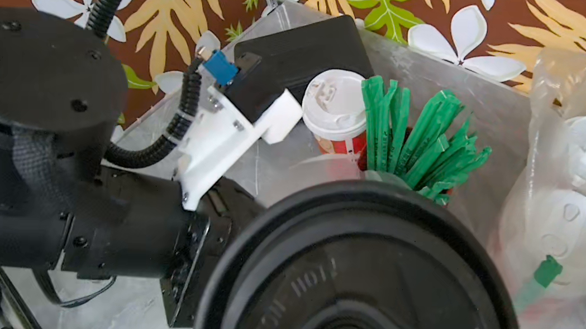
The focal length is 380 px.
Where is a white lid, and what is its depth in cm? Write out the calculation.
Position in the image: (333, 101)
Opposite edges: (333, 69), (333, 140)
Size in the image = 140 - 69 = 71 px
Actual size ~ 8.6 cm
Distance from the camera = focal length * actual size / size in the image = 380 * 8.6 / 71 = 46.0 cm
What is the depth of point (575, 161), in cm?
33.1
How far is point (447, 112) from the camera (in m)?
0.361
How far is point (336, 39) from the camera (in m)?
0.670
